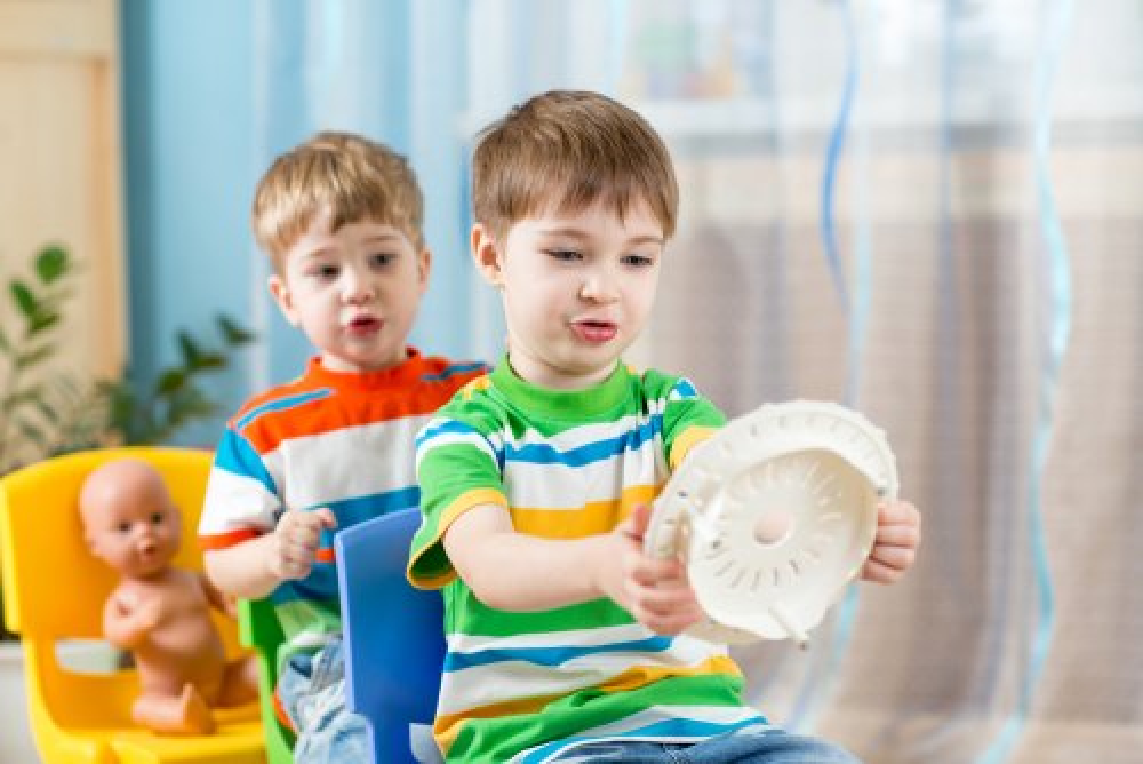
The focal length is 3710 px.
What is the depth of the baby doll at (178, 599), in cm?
316.6
